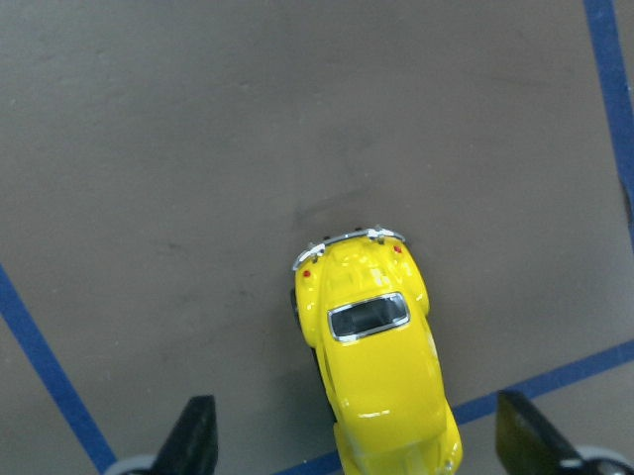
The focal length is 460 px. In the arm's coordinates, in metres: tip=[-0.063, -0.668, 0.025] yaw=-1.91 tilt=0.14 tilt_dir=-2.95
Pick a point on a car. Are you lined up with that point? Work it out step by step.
Car: at (360, 299)
Going straight down, the gripper lands at: (354, 406)
Error right in the picture ≈ 0.002 m
Error up in the picture ≈ 0.039 m
Picture right, in the arm's axes = (cos(yaw), sin(yaw)) = (cos(-1.91), sin(-1.91)) = (-0.333, -0.943)
Picture up, in the arm's axes = (-sin(yaw), cos(yaw)) = (0.943, -0.333)
Move = error right * picture right + error up * picture up = 0.002 * (-0.333, -0.943) + 0.039 * (0.943, -0.333) = (0.036, -0.015) m
Goal = tip + move = (-0.063, -0.668) + (0.036, -0.015) = (-0.027, -0.683) m
Length of the move = sqrt(0.036^2 + (-0.015)^2) = 0.039 m
Lined up (within 0.02 m)? 0.039 >= 0.02, so no
